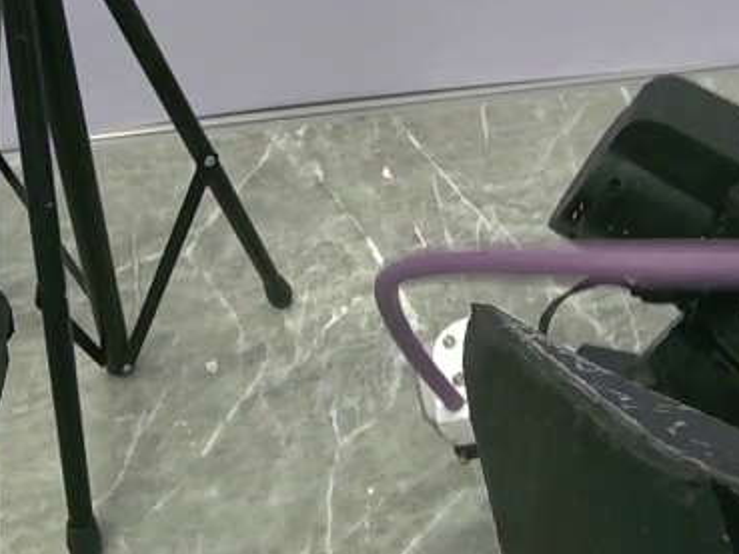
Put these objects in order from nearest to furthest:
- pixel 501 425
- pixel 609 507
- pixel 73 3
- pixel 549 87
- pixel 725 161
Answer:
pixel 609 507, pixel 501 425, pixel 725 161, pixel 73 3, pixel 549 87

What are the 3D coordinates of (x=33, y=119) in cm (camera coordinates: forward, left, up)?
(31.5, 14.3, 6.7)

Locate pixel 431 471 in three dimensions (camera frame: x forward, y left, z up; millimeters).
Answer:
(482, -35, -114)

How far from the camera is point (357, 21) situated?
2.364 feet

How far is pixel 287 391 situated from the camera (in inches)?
20.26

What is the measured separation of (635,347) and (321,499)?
247 millimetres

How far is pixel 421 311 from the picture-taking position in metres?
0.575

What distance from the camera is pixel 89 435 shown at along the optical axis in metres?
0.478

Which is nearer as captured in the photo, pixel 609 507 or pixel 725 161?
pixel 609 507

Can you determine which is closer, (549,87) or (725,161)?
(725,161)

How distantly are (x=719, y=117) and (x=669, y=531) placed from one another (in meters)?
0.239

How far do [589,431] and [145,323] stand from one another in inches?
16.53

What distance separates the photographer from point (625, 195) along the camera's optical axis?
286 millimetres

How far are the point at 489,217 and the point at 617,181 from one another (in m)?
0.369

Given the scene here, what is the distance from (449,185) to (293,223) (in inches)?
5.60

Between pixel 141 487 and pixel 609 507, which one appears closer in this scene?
pixel 609 507

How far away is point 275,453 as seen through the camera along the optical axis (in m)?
0.481

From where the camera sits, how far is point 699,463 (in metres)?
0.081

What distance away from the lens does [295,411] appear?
0.505 m

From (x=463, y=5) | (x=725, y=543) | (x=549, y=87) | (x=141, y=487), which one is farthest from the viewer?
(x=549, y=87)

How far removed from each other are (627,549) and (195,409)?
437 mm

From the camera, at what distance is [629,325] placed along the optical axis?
1.902 ft

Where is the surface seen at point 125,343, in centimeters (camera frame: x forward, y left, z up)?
(49.0, 15.6, -4.2)
